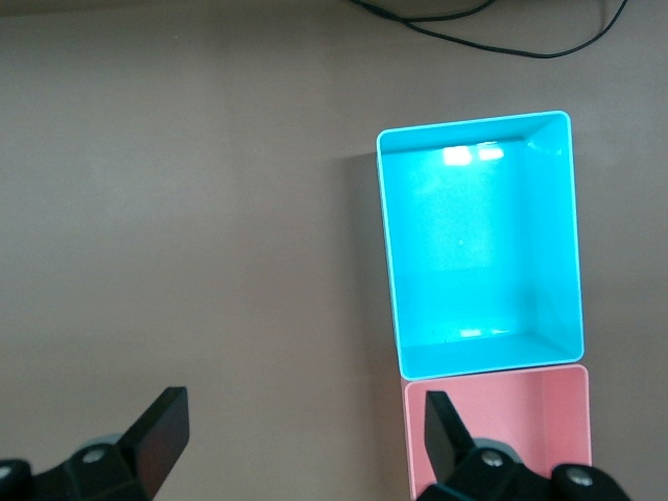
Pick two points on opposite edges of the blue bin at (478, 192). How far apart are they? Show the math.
Real size ≈ 25.2 cm
Opposite edges: (388, 255), (577, 236)
Apparent size = √((577 - 388)² + (255 - 236)²) = 190 px
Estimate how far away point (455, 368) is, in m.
0.541
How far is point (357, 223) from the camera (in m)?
0.609
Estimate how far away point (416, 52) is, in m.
0.587
